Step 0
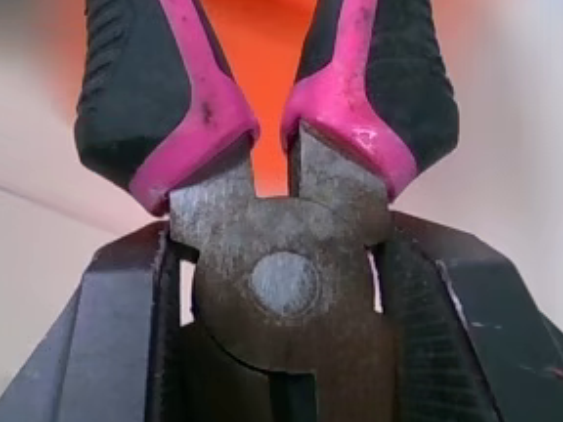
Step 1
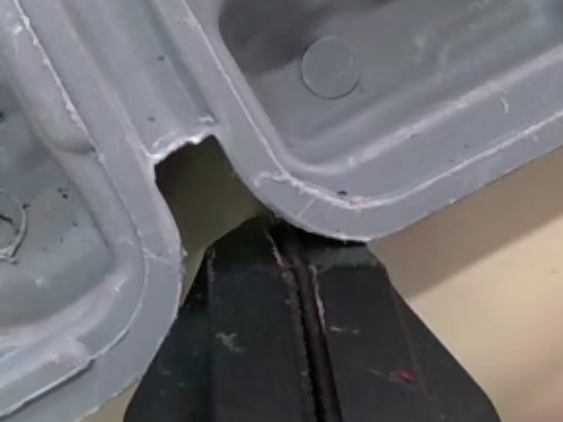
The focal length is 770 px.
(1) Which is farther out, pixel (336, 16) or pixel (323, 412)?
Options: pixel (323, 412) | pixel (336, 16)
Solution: pixel (336, 16)
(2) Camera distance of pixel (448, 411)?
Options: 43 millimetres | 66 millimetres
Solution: 66 millimetres
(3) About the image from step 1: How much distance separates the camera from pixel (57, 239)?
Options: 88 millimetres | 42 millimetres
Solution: 88 millimetres
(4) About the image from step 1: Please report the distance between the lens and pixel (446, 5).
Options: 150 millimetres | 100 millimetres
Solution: 100 millimetres
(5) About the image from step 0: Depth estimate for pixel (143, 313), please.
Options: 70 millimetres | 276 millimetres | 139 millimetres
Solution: 70 millimetres
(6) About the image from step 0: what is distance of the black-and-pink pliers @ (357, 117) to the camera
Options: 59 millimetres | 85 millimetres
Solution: 85 millimetres
